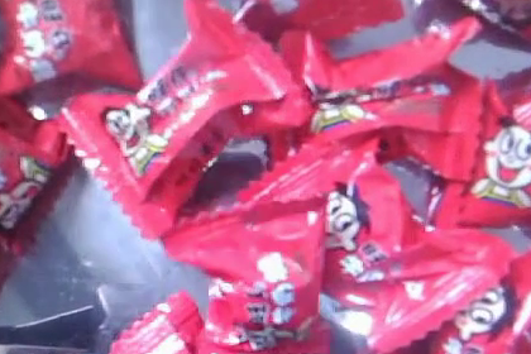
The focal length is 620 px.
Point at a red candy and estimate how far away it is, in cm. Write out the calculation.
Location: (148, 142)
Opposite edges: (103, 180), (258, 36)
Apparent size = sqrt((258 - 103)^2 + (180 - 36)^2) = 212 px
Actual size ≈ 3.8 cm
Distance = focal length * actual size / apparent size = 620 * 3.8 / 212 = 11.1 cm
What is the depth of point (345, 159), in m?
0.12
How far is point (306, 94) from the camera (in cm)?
11.7
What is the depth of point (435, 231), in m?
0.12
